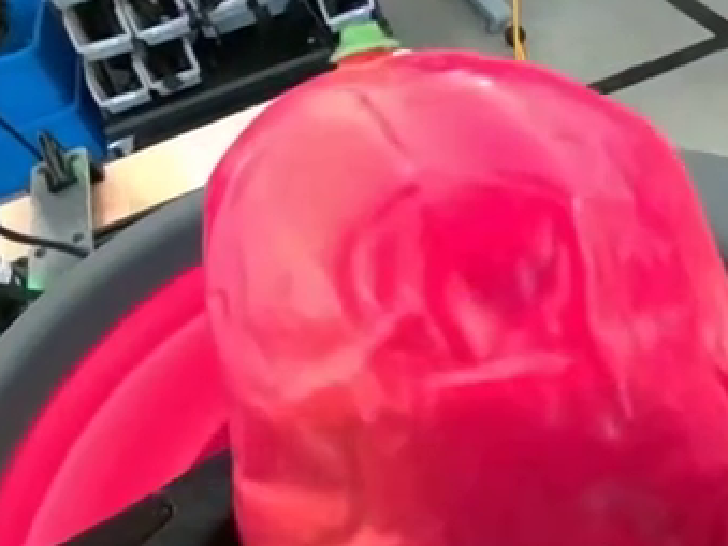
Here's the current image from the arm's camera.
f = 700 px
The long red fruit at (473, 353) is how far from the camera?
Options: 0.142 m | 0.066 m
0.066 m
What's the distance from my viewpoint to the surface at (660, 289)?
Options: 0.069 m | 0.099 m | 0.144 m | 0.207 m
0.069 m
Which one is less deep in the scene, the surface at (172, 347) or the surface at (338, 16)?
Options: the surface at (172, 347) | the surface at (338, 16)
the surface at (172, 347)
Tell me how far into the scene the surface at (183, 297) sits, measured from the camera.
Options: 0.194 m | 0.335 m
0.194 m
